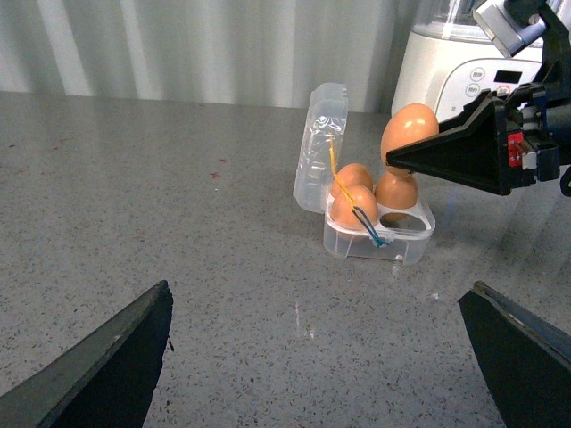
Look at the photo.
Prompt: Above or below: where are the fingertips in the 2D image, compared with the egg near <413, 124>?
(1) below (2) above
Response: 1

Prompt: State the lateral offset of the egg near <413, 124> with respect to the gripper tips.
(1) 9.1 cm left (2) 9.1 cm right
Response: 2

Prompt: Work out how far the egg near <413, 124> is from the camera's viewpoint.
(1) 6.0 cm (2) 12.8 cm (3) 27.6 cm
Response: 3

